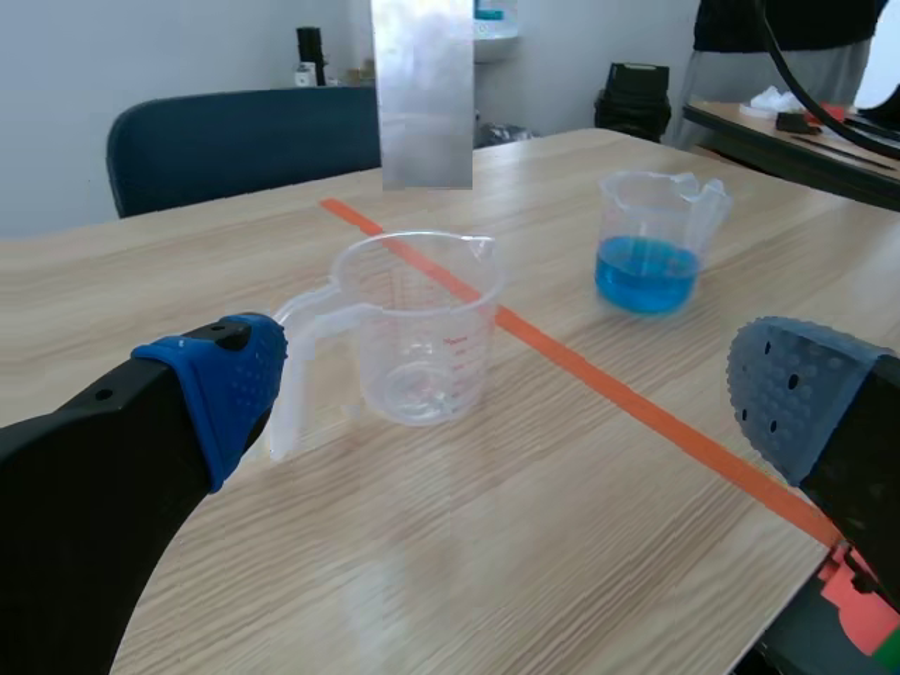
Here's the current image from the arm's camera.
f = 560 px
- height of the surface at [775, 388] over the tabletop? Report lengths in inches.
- Roughly 6.5 in.
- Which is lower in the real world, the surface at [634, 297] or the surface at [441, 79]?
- The surface at [634, 297].
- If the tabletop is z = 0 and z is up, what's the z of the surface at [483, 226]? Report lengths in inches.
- Roughly 0.0 in.
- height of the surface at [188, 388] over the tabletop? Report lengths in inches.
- Roughly 6.6 in.
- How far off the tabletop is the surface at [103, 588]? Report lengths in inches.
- Roughly 6.1 in.
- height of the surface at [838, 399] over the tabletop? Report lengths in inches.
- Roughly 6.8 in.
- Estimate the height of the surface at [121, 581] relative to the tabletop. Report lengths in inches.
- Roughly 6.1 in.
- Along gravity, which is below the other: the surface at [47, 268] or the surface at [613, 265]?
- The surface at [47, 268].
